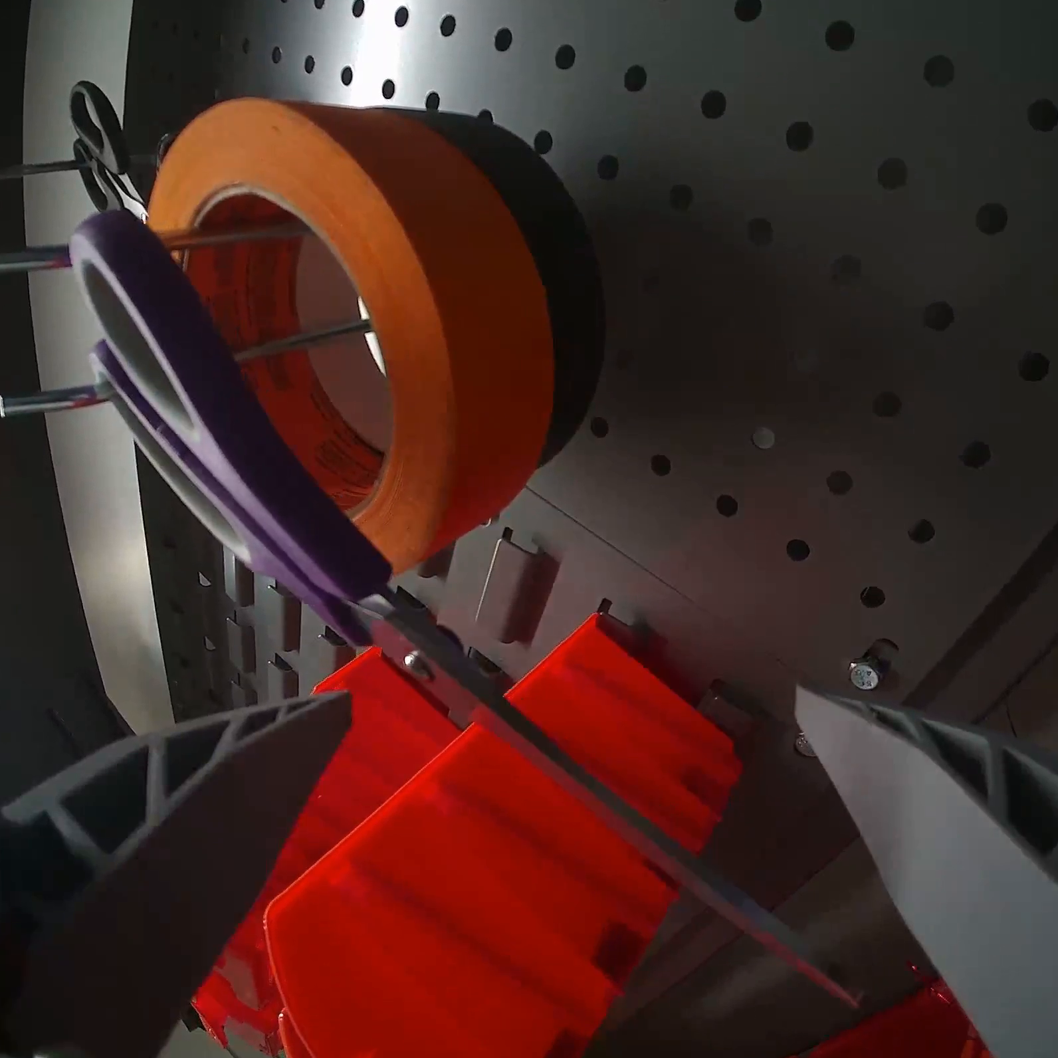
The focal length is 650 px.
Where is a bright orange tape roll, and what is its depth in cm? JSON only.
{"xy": [422, 234], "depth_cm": 12.1}
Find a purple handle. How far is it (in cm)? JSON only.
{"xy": [138, 270], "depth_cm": 9.5}
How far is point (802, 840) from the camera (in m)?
0.23
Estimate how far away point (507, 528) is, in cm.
26.3
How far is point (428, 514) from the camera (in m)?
0.14
